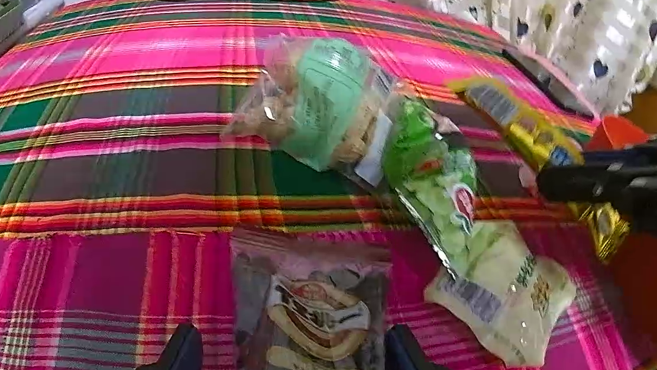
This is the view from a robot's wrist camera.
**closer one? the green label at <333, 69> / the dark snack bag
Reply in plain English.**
The dark snack bag is in front.

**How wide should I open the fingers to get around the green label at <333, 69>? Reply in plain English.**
roughly 2.8 centimeters

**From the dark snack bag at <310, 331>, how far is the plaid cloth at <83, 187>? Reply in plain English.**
Roughly 14.2 centimeters.

